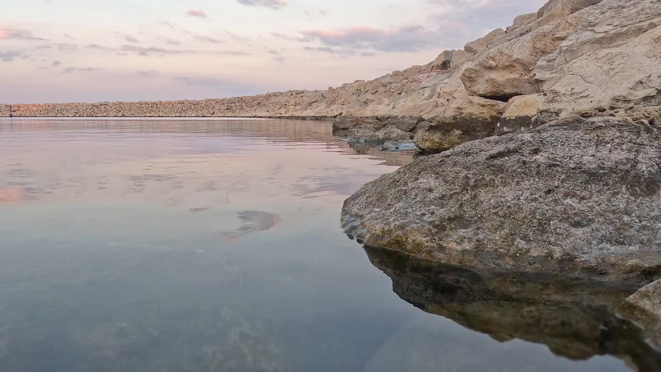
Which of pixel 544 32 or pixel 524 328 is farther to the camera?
pixel 544 32

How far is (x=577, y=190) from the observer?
3.01 metres

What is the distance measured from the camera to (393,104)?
2748 centimetres

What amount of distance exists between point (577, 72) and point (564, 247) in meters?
3.88

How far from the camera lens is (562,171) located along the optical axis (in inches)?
124

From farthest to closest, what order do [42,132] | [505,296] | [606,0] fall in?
1. [42,132]
2. [606,0]
3. [505,296]

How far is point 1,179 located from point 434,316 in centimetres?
571

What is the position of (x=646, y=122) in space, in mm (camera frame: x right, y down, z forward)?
(2374, -476, 3518)

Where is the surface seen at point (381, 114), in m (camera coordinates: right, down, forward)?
(2.72, -3.76, 24.80)

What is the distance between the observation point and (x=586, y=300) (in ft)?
7.80

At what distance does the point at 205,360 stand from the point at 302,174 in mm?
4873

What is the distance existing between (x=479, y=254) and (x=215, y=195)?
2.89 metres

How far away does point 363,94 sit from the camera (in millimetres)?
43375

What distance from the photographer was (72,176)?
593 centimetres

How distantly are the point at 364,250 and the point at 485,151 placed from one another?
1.24 m

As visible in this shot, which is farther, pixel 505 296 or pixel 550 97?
pixel 550 97

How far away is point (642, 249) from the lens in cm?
266

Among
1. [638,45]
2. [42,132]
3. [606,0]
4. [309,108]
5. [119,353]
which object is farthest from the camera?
[309,108]

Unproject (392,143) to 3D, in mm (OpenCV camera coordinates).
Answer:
(1637, -1107, 12305)

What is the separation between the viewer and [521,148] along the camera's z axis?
135 inches

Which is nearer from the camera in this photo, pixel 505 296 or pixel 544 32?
pixel 505 296

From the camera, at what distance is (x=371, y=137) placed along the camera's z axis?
14.1 m

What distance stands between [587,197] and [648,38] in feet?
11.2
